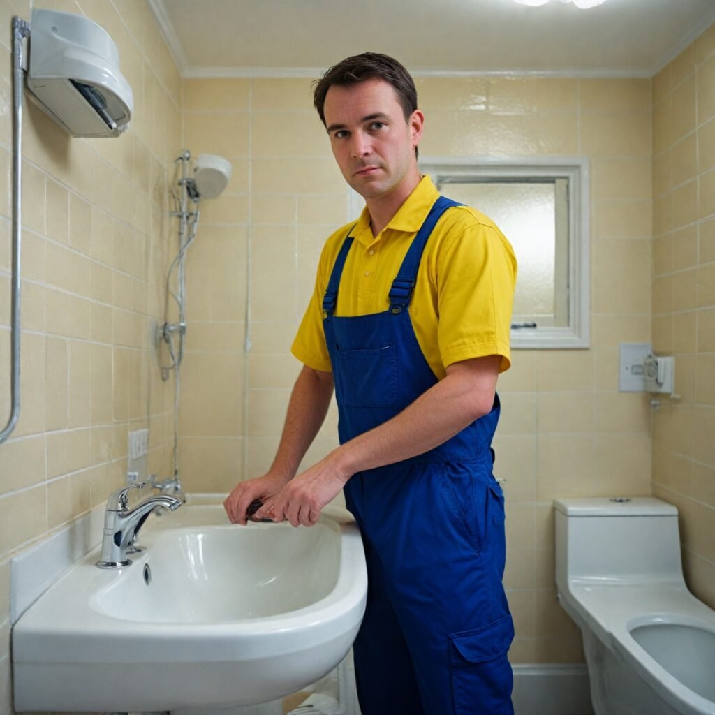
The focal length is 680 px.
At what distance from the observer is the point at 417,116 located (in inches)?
59.1

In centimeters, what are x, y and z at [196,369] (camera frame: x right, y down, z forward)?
(-57, 4, 240)

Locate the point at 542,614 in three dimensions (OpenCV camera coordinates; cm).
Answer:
(67, 93, 244)

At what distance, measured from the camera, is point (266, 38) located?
2.22m

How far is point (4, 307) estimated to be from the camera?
108cm

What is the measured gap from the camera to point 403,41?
2246 millimetres

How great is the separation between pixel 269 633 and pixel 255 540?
0.65 m

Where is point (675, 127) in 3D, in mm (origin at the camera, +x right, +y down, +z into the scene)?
(1082, -783, 2299)

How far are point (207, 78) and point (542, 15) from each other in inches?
45.7

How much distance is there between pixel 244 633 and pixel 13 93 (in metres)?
0.93

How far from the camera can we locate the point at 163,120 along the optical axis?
7.04 ft

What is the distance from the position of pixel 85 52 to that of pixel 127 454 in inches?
38.4

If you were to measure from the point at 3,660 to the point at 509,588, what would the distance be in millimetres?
1832

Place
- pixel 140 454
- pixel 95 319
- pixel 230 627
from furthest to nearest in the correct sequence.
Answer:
pixel 140 454 → pixel 95 319 → pixel 230 627

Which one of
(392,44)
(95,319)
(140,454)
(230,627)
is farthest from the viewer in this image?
(392,44)

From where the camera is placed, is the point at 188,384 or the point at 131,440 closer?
the point at 131,440

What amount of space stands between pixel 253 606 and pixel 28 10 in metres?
1.22

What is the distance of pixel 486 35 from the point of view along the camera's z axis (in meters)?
2.21

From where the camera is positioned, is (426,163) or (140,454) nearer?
(140,454)

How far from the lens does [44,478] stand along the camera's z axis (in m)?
1.23

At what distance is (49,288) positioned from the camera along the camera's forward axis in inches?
49.6

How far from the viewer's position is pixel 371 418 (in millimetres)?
1406

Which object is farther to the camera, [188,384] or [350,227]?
[188,384]
